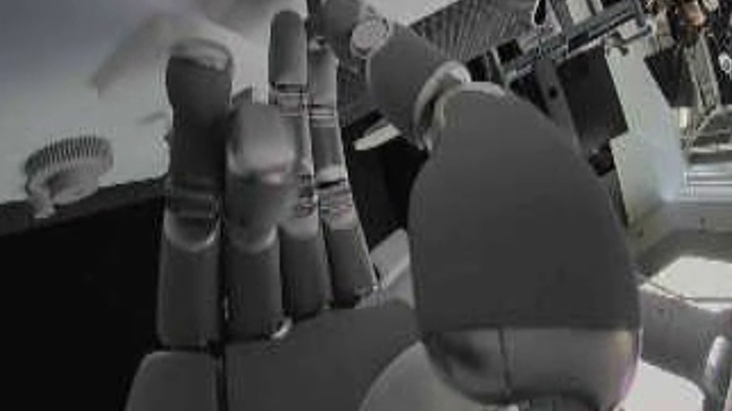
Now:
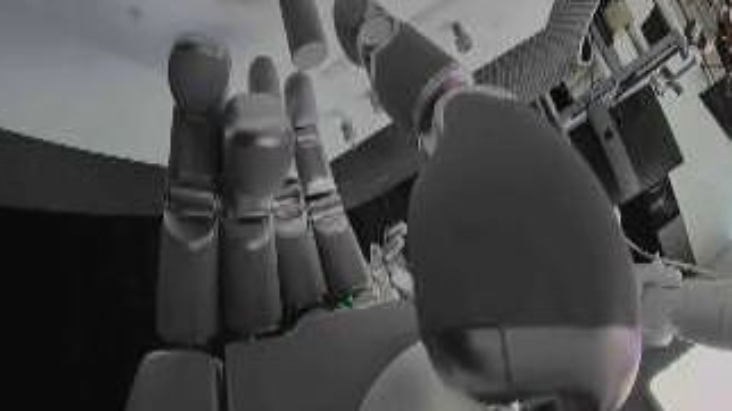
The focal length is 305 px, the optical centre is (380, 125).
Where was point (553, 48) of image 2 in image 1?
[507, 4]
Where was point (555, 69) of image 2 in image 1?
[507, 26]
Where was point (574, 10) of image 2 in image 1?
out of view
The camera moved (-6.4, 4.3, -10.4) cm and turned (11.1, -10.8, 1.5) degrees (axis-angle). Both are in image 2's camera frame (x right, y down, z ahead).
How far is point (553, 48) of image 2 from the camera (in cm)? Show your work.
Match in image 1: (507, 4)
Lens distortion: too large to triangulate
Estimated depth ≈ 43.3 cm
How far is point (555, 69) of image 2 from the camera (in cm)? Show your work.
Match in image 1: (507, 26)
Lens distortion: too large to triangulate
Estimated depth ≈ 53.0 cm
